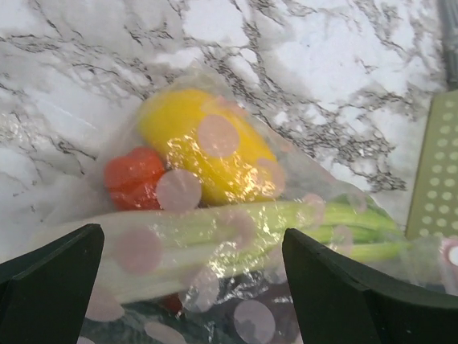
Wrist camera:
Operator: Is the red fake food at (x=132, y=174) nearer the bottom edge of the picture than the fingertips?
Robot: no
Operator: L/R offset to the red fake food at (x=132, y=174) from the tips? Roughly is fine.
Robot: left by 0.04 meters
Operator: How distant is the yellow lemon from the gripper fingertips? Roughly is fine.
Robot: approx. 0.07 meters
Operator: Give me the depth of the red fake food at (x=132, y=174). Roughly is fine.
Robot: approx. 0.18 meters
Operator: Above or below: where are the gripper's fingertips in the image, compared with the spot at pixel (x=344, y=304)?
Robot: above
